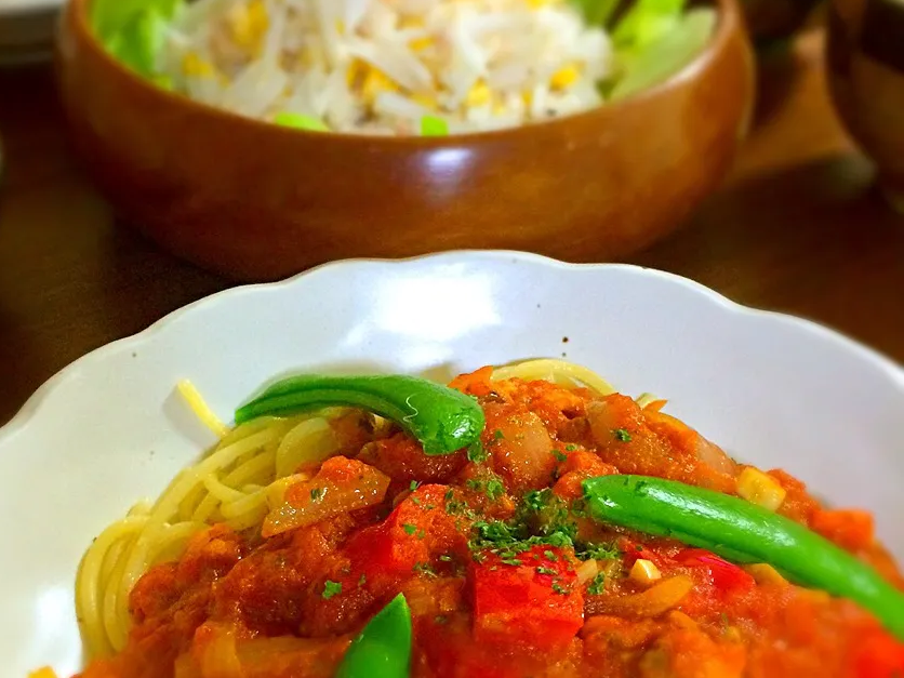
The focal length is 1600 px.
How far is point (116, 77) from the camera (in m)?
0.406
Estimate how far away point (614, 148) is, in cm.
38.7
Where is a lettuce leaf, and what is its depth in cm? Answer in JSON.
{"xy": [660, 29], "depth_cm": 49.8}
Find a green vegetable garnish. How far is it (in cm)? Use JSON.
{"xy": [384, 399], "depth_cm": 35.5}
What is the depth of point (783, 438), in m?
0.362
